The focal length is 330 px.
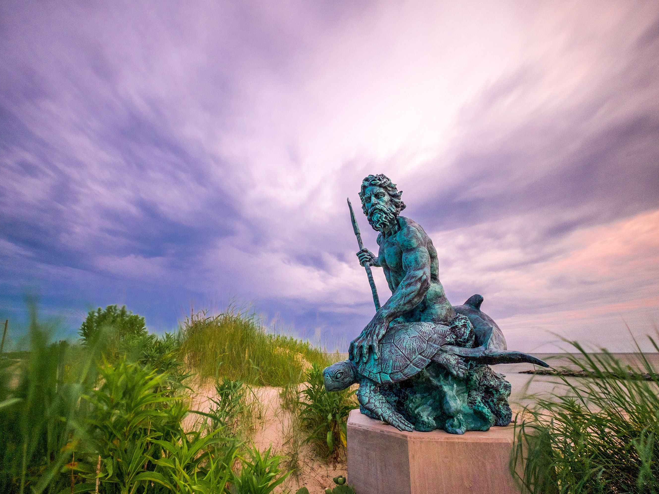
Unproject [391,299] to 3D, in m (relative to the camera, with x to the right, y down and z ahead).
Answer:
(0.54, 0.46, 2.81)

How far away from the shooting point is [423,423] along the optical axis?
2586mm

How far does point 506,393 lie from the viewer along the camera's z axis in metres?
2.81

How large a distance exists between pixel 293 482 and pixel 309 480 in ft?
0.55

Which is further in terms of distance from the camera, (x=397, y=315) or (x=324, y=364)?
(x=324, y=364)

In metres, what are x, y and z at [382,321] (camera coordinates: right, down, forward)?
(0.46, 0.65, 2.78)

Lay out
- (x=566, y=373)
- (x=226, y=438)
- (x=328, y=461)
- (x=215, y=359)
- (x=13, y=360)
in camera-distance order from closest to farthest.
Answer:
(x=13, y=360), (x=226, y=438), (x=566, y=373), (x=328, y=461), (x=215, y=359)

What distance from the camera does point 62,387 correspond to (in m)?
1.26

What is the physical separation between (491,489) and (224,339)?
5289 millimetres

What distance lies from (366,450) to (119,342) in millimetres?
2843

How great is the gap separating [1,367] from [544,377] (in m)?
2.90

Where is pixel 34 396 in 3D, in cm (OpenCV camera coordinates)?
(-114, 58, 125)

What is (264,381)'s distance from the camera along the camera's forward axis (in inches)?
226

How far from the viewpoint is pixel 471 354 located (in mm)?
2638

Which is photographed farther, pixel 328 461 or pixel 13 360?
pixel 328 461

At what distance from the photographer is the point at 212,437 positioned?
203 centimetres

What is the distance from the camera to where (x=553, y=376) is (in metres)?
2.32

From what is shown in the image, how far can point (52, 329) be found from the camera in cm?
131

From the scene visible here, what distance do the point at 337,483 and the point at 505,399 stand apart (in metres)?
1.71

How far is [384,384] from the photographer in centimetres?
274

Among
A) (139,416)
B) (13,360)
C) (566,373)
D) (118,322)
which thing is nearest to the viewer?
(13,360)

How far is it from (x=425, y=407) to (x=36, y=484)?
2.44 metres

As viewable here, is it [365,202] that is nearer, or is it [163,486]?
[163,486]
